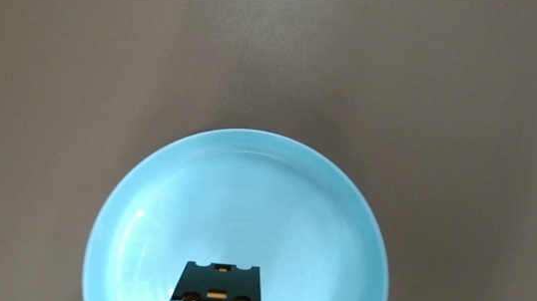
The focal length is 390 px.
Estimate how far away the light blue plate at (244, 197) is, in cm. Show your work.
Physical span ≈ 18.3 cm
Edge pixels: (90, 237), (386, 262)
Span in the image = √((386 − 90)² + (262 − 237)²) = 297 px
Depth = focal length × physical span / span in the image = 390 × 18.3 / 297 = 24.0 cm
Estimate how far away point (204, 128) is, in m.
0.256
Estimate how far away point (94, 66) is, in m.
0.253
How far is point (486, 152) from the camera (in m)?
0.267
